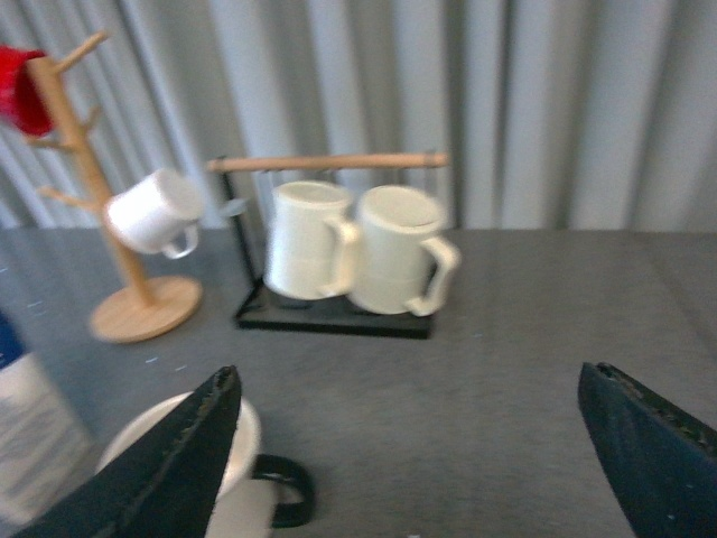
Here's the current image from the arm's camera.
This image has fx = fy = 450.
Q1. In gripper coordinates, how is the cup at pixel [252, 483] offset from the fingertips? (Unit: meters)
A1. 0.074 m left, then 0.180 m down, then 0.097 m forward

